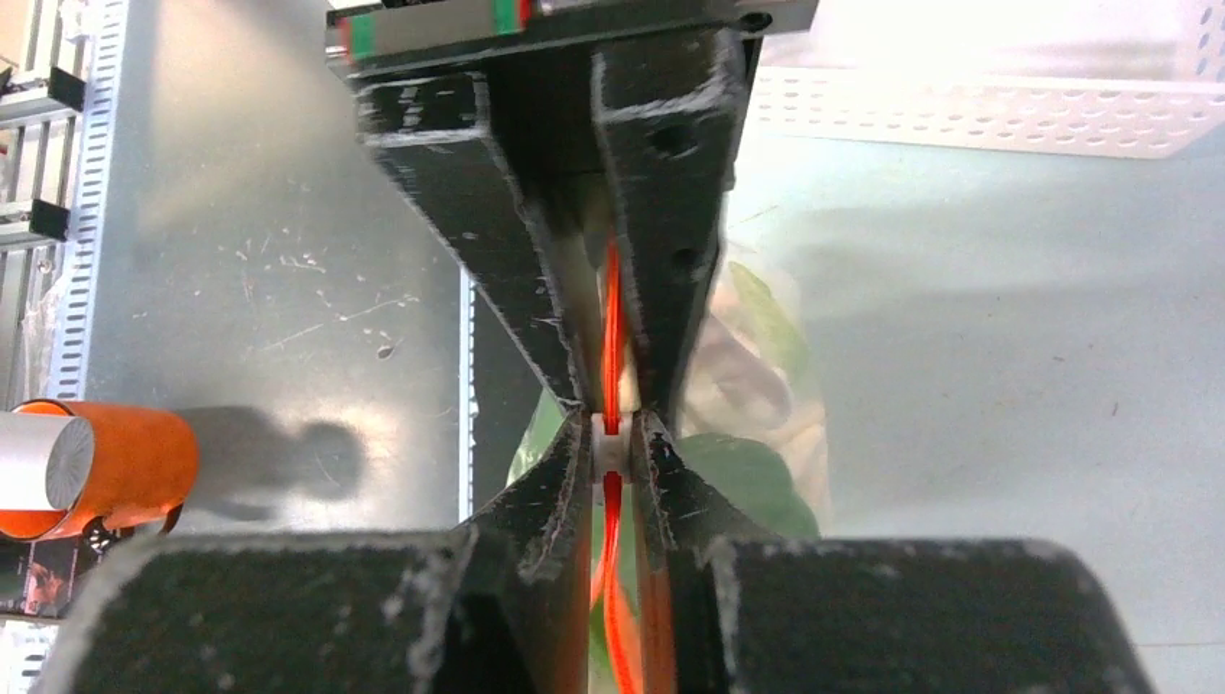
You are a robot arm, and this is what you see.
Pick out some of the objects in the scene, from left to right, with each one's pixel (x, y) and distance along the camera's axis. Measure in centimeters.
- white cylinder: [45, 460]; 33.5 cm
- orange cup: [145, 466]; 41.2 cm
- white plastic basket: [1123, 78]; 35.5 cm

